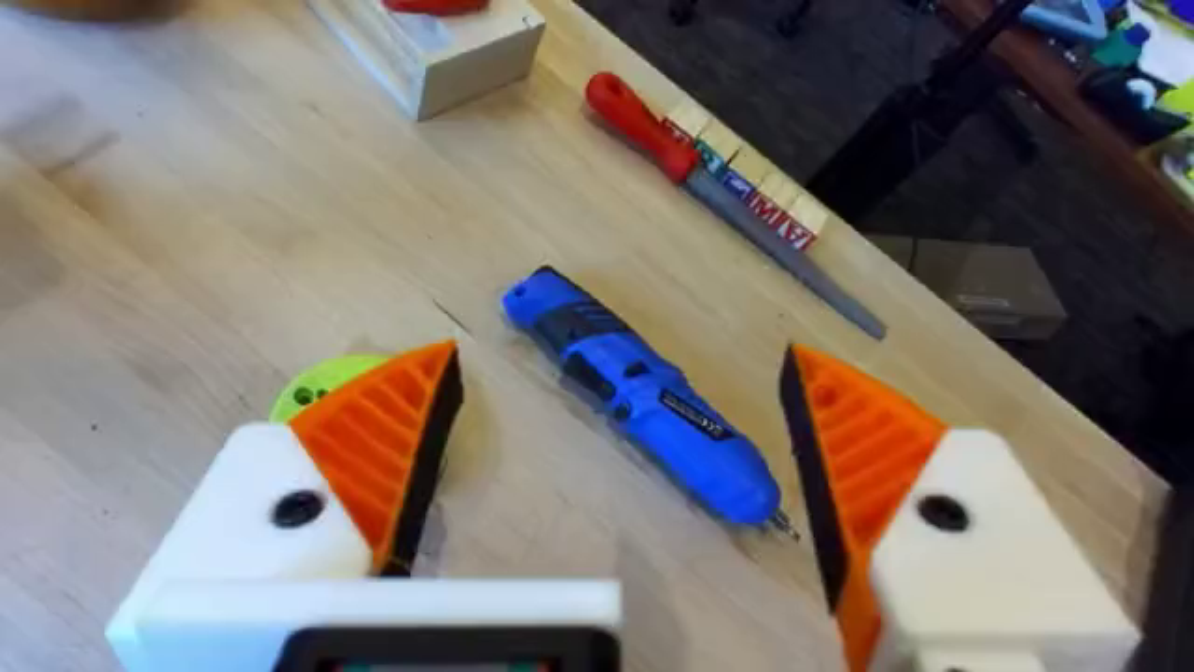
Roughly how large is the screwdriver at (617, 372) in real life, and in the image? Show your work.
Physical size ≈ 22.9 cm
Edges: (520, 282), (787, 528)
Size in the image = sqrt((787 - 520)^2 + (528 - 282)^2) = 363 px
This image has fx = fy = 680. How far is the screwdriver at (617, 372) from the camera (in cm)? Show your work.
Distance = focal length * physical size / size in the image = 680 * 22.9 / 363 = 42.9 cm
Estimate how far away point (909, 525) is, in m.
0.11
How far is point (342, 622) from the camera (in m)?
0.09
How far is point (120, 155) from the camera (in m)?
0.39
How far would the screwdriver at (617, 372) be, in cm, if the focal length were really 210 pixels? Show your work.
Distance = focal length * physical size / size in the image = 210 * 22.9 / 363 = 13.2 cm
